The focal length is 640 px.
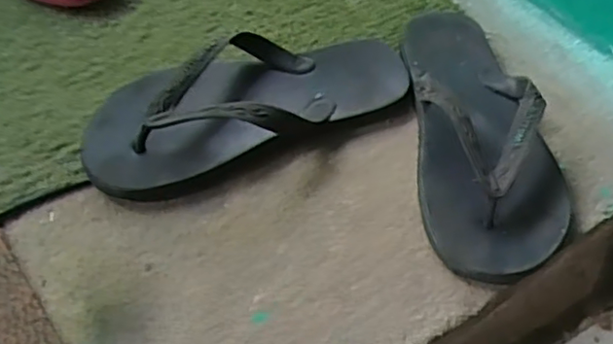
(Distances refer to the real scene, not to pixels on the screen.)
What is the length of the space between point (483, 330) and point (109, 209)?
309 millimetres

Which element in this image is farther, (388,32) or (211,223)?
(388,32)

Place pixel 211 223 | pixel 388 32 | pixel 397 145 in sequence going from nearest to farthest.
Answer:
pixel 211 223 → pixel 397 145 → pixel 388 32

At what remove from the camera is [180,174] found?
0.50 meters

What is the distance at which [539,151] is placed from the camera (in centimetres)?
51.3

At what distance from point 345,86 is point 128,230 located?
0.22 m

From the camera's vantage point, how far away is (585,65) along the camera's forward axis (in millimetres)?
609

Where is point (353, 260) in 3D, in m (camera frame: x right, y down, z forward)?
(0.034, 0.065, 0.465)

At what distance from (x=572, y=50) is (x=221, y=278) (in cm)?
41.0

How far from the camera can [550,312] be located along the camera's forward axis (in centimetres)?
53.6

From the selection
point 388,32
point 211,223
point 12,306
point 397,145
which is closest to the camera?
point 12,306

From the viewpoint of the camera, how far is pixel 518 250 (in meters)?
0.45

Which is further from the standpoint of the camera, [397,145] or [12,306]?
[397,145]

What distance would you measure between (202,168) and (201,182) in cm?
1.1

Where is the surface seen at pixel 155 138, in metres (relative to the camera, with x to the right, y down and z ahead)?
(-0.122, -0.027, 0.515)

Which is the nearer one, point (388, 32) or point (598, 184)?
point (598, 184)

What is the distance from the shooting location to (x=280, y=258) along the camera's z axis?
0.47 meters

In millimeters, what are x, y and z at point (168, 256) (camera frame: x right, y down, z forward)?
(-101, 62, 466)

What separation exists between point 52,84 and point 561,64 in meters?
0.47

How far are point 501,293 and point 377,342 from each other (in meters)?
0.10

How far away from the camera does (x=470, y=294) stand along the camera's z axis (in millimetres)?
449

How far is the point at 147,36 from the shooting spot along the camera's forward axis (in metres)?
0.62

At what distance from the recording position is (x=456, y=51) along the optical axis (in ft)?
1.95
